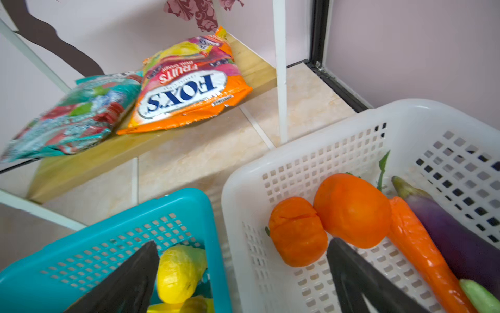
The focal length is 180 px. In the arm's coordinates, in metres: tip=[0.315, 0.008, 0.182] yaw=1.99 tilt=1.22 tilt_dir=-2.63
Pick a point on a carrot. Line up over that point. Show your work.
Carrot: at (422, 243)
Going straight down, the gripper lands at: (264, 275)
Gap right in the image ~ 0.158 m
Gap up in the image ~ 0.026 m
Image right, in the arm's axes = (cos(yaw), sin(yaw)) = (cos(1.99), sin(1.99)) = (-0.407, 0.913)
Image up, in the arm's axes = (-sin(yaw), cos(yaw)) = (-0.913, -0.407)
Move = gap right * image right + gap up * image up = 0.158 * (-0.407, 0.913) + 0.026 * (-0.913, -0.407) = (-0.088, 0.134) m
New position = tip + move = (0.315, 0.008) + (-0.088, 0.134) = (0.227, 0.142) m
Distance to move = sqrt((-0.088)**2 + 0.134**2) = 0.160 m
Already lined up (within 0.02 m)? 0.160 >= 0.02, so no
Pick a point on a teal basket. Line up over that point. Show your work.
Teal basket: at (162, 202)
Going straight down, the gripper lands at: (264, 275)
Gap right in the image ~ -0.106 m
Gap up in the image ~ 0.066 m
Image right, in the arm's axes = (cos(yaw), sin(yaw)) = (cos(1.99), sin(1.99)) = (-0.407, 0.913)
Image up, in the arm's axes = (-sin(yaw), cos(yaw)) = (-0.913, -0.407)
Move = gap right * image right + gap up * image up = -0.106 * (-0.407, 0.913) + 0.066 * (-0.913, -0.407) = (-0.017, -0.124) m
New position = tip + move = (0.315, 0.008) + (-0.017, -0.124) = (0.298, -0.116) m
Distance to move = sqrt((-0.017)**2 + (-0.124)**2) = 0.125 m
Already lined up (within 0.02 m)? 0.125 >= 0.02, so no
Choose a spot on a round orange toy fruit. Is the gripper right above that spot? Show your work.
Round orange toy fruit: at (351, 209)
Going straight down, the gripper lands at: (264, 275)
Gap right in the image ~ 0.092 m
Gap up in the image ~ 0.050 m
Image right, in the arm's axes = (cos(yaw), sin(yaw)) = (cos(1.99), sin(1.99)) = (-0.407, 0.913)
Image up, in the arm's axes = (-sin(yaw), cos(yaw)) = (-0.913, -0.407)
Move = gap right * image right + gap up * image up = 0.092 * (-0.407, 0.913) + 0.050 * (-0.913, -0.407) = (-0.083, 0.064) m
New position = tip + move = (0.315, 0.008) + (-0.083, 0.064) = (0.232, 0.072) m
Distance to move = sqrt((-0.083)**2 + 0.064**2) = 0.105 m
Lined up (within 0.02 m)? 0.105 >= 0.02, so no
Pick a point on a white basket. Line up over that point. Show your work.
White basket: at (310, 141)
Going straight down, the gripper lands at: (264, 275)
Gap right in the image ~ 0.069 m
Gap up in the image ~ 0.116 m
Image right, in the arm's axes = (cos(yaw), sin(yaw)) = (cos(1.99), sin(1.99)) = (-0.407, 0.913)
Image up, in the arm's axes = (-sin(yaw), cos(yaw)) = (-0.913, -0.407)
Move = gap right * image right + gap up * image up = 0.069 * (-0.407, 0.913) + 0.116 * (-0.913, -0.407) = (-0.134, 0.016) m
New position = tip + move = (0.315, 0.008) + (-0.134, 0.016) = (0.181, 0.024) m
Distance to move = sqrt((-0.134)**2 + 0.016**2) = 0.135 m
Already lined up (within 0.02 m)? 0.135 >= 0.02, so no
